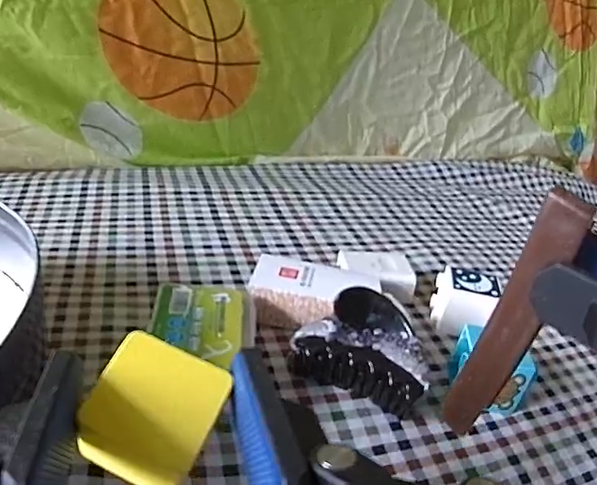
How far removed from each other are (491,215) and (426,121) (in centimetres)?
14.6

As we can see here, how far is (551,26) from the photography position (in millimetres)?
574

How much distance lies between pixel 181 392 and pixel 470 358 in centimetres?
10.6

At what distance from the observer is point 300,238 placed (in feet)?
1.280

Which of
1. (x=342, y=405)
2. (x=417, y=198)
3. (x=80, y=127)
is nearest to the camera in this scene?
(x=342, y=405)

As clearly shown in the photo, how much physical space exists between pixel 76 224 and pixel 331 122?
0.977 feet

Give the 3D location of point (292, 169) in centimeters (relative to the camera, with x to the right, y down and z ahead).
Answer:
(-0.5, -7.8, 53.3)

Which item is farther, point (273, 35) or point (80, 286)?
point (273, 35)

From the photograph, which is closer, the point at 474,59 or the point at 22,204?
the point at 22,204

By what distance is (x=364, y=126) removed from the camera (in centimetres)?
55.4

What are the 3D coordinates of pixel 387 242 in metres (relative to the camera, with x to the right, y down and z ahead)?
(0.074, 0.000, 0.405)

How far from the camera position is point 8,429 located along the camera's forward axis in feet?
0.248

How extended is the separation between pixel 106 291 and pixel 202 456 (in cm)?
13.7

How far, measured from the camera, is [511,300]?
14.8cm

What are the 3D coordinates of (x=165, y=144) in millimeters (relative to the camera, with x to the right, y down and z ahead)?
(-131, -98, 479)

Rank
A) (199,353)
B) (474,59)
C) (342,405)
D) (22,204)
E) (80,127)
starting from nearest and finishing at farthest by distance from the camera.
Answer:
(199,353) < (342,405) < (22,204) < (80,127) < (474,59)

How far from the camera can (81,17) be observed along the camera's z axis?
1.216ft

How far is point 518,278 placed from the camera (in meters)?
0.144

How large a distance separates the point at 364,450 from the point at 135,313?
0.150m

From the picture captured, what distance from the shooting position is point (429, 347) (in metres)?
0.289

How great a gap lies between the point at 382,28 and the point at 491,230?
0.233 m

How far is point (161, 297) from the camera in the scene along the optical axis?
247mm

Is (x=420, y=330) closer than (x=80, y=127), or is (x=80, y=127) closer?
(x=420, y=330)
